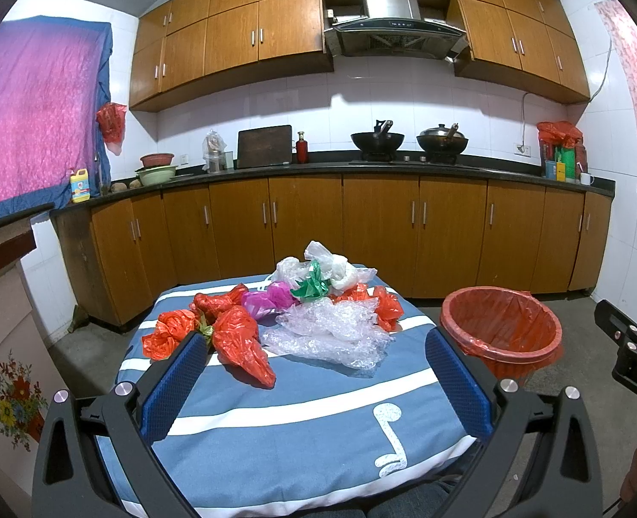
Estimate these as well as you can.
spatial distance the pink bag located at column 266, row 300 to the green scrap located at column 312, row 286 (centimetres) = 9.3
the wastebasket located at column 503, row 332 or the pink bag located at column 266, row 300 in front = pink bag
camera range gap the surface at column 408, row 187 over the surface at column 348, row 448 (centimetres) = 97.0
